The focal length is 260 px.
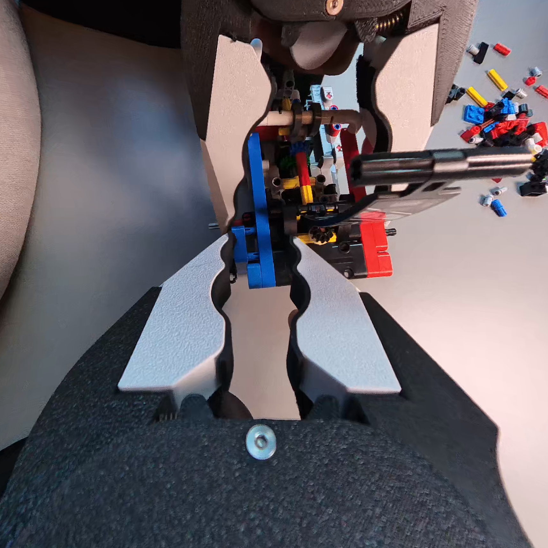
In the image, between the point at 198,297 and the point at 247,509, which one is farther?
the point at 198,297

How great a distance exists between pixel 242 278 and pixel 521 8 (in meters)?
0.415

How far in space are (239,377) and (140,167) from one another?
0.178 m

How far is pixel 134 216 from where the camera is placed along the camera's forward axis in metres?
0.191

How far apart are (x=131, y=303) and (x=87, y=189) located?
95mm

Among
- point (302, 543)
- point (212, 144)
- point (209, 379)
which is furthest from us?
point (212, 144)

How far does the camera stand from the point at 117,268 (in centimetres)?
18.4

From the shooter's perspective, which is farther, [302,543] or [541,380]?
[541,380]

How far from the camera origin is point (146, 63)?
209mm

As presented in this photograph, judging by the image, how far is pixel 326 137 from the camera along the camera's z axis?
188mm

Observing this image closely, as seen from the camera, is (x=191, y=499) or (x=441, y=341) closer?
(x=191, y=499)

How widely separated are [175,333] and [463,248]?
0.242 meters

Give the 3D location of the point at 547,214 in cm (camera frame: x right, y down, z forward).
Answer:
(24.3, -5.4, 23.8)

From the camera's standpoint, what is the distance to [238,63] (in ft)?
0.326

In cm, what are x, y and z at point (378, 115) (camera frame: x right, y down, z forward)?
(4.8, -7.4, 11.8)

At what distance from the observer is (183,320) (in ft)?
0.264

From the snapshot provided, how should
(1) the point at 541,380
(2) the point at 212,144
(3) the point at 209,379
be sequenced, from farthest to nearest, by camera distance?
(1) the point at 541,380, (2) the point at 212,144, (3) the point at 209,379

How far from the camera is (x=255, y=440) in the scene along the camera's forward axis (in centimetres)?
5.3

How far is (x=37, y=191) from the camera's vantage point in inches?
7.21

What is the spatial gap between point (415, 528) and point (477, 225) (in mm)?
254

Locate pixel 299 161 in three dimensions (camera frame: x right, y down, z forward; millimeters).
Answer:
(16, -74, 166)

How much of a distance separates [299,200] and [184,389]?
0.141 metres

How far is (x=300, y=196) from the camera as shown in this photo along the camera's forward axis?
0.571 ft
